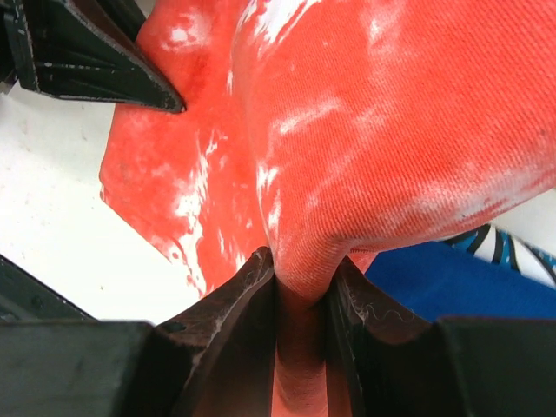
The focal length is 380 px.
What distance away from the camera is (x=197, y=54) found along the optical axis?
222 mm

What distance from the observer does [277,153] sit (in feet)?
0.372

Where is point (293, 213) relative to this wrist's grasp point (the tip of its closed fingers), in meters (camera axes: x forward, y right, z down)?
(-0.043, -0.005, -0.017)

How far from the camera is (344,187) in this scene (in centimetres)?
9.5

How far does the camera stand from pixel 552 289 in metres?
0.313

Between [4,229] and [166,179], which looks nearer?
[166,179]

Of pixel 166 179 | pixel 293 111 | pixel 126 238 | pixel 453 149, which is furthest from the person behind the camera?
pixel 126 238

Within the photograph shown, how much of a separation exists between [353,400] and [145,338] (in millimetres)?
47

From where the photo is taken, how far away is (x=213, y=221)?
0.742 ft

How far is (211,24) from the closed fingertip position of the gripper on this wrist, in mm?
144

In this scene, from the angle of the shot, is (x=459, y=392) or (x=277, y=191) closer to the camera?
(x=459, y=392)

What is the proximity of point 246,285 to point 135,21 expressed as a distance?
0.205m

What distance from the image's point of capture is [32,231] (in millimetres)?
446

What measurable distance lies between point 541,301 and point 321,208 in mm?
319

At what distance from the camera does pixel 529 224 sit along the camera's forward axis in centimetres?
33.3

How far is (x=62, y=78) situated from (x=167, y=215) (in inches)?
3.96

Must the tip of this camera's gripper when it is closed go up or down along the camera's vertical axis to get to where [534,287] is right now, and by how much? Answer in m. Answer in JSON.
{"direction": "down", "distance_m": 0.052}

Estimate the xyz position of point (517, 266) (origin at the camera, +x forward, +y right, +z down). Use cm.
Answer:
(32.0, 21.5, 5.2)

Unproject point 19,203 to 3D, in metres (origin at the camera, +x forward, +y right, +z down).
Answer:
(0.444, -0.289, -0.005)

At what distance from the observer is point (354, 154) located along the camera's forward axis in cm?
9.3

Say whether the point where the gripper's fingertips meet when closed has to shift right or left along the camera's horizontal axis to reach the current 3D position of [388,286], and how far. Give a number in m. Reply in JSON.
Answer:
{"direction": "right", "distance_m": 0.093}

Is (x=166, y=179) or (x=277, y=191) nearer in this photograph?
(x=277, y=191)

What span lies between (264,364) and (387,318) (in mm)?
47

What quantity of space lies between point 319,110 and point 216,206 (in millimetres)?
134

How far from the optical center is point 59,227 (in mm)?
439

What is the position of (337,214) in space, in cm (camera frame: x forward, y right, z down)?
(9.6, 1.5, 0.1)

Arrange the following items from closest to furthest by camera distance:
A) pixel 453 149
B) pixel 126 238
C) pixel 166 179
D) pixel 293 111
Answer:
pixel 453 149
pixel 293 111
pixel 166 179
pixel 126 238
